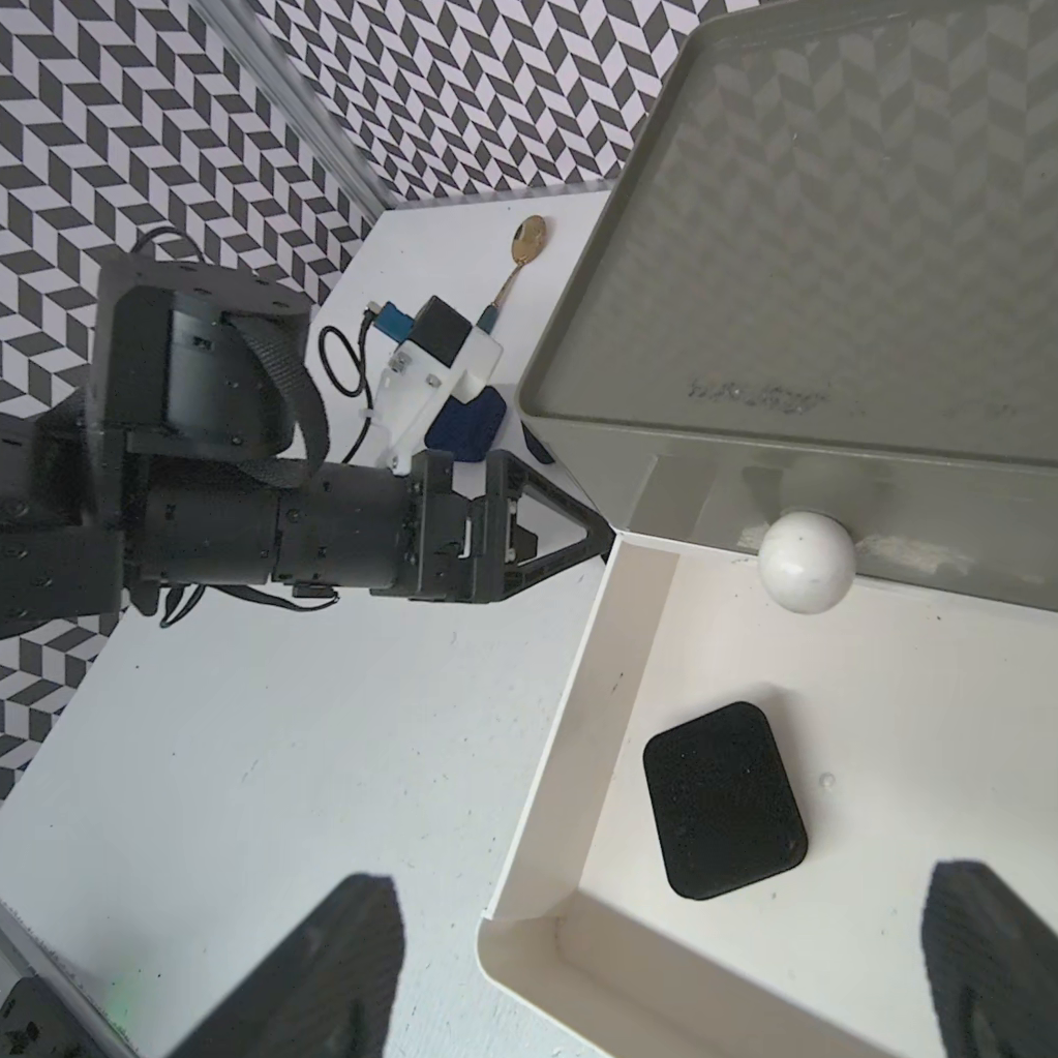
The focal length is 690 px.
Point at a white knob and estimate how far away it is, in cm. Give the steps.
Position in the image: (804, 551)
Opposite edges: (806, 511), (806, 613)
Span in pixels = 613 − 511 = 102 px
True span ≈ 2.8 cm
Distance from the camera = focal length × true span / span in pixels = 690 × 2.8 / 102 = 18.9 cm
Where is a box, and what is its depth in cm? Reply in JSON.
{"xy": [983, 719], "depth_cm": 26.3}
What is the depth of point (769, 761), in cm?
28.1
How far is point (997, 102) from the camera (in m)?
0.212
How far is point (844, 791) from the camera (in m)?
0.275
